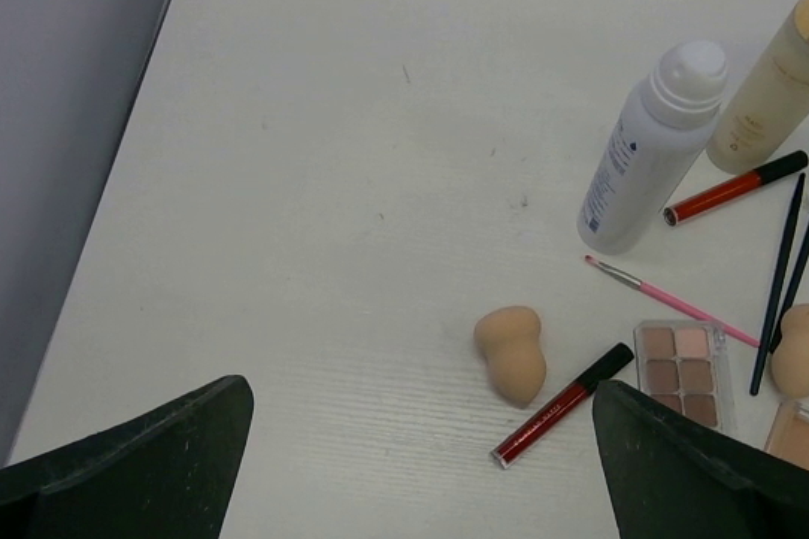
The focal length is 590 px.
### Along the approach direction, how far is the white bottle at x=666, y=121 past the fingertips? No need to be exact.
Roughly 0.15 metres

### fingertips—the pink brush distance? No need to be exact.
Roughly 0.25 metres

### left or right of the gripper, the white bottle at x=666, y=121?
Right

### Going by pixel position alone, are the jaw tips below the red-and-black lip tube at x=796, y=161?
Yes

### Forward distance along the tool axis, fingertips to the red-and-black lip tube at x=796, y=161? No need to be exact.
Roughly 0.25 metres

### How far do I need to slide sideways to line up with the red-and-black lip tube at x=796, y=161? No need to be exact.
Right: 0.24 metres

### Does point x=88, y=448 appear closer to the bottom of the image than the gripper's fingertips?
Yes

